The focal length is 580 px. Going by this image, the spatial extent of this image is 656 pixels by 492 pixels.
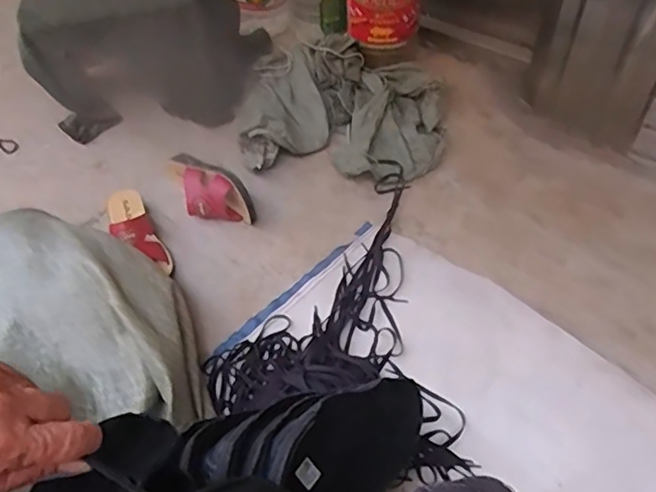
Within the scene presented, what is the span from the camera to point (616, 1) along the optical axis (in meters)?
1.01

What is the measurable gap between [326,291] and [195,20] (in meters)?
0.70

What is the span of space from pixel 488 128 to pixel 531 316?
0.41 meters

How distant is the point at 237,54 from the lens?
4.545 ft

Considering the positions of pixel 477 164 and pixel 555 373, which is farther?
pixel 477 164

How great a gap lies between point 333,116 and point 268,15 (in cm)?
40.3

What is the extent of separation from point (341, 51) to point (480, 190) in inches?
16.47

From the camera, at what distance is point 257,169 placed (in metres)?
1.13

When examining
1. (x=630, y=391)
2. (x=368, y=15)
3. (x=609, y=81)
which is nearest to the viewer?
(x=630, y=391)

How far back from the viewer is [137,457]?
0.51 m

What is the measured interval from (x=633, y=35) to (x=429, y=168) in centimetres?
41.7

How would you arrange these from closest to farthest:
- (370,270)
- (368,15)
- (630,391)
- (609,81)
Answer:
1. (630,391)
2. (370,270)
3. (609,81)
4. (368,15)

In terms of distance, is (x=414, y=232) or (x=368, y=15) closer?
(x=414, y=232)

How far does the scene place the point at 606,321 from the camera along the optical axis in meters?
0.91

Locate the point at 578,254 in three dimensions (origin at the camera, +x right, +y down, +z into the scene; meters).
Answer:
(0.428, 0.015, 0.998)

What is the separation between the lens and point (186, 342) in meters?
0.84

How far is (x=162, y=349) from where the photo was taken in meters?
0.78

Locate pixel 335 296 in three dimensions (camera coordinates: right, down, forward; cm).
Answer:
(1.3, 8.3, 95.8)

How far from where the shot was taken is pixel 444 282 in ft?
3.16

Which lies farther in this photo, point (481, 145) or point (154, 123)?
point (154, 123)

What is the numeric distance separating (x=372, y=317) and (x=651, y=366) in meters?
0.41

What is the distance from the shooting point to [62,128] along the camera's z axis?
128.3 cm

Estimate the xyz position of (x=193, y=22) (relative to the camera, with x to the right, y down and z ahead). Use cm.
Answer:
(-29.3, -48.7, 127.1)
